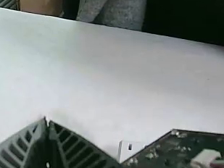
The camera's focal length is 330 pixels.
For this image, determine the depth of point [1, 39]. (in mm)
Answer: 422 millimetres
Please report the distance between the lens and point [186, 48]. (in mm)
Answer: 453 millimetres
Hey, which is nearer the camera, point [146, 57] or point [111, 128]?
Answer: point [111, 128]
